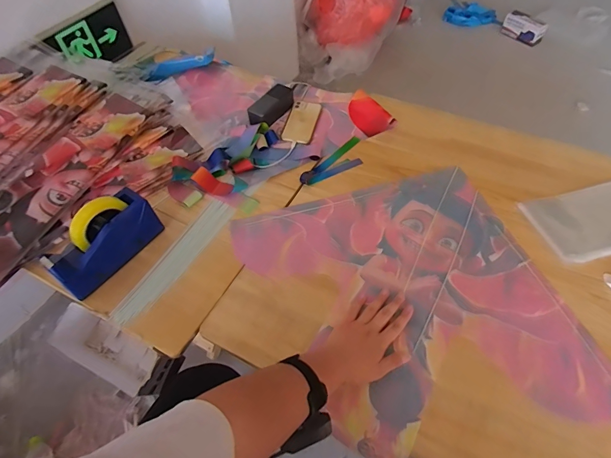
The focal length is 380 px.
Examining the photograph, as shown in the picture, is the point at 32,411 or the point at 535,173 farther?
the point at 32,411

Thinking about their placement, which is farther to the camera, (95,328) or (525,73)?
(525,73)

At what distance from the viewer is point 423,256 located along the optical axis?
714 millimetres

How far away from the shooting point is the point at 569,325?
0.63 meters

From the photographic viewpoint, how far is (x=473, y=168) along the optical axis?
2.713ft

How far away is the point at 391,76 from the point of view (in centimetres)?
194.6

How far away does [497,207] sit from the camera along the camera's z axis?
77.2 centimetres

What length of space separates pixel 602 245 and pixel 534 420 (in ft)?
1.18

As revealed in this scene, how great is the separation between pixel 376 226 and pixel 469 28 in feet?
6.22

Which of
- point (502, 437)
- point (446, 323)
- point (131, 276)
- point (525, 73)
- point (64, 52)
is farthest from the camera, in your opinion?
point (525, 73)

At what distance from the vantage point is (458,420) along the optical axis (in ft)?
1.83

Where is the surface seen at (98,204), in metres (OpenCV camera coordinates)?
(-0.358, -0.042, 0.654)

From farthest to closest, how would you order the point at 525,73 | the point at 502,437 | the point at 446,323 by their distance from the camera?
1. the point at 525,73
2. the point at 446,323
3. the point at 502,437

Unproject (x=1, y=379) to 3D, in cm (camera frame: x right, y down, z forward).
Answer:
(-87.2, 43.3, 108.7)

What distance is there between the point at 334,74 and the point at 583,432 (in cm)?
172.7

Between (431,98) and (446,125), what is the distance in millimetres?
1191

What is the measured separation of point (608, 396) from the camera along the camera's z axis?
55.6 centimetres

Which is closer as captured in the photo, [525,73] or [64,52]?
[64,52]

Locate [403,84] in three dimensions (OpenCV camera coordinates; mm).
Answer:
(504, -746, 1957)

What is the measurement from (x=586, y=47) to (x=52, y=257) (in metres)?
2.41

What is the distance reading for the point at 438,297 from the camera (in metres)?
0.66

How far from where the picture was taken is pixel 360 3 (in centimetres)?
180.0

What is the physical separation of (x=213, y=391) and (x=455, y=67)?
6.987ft
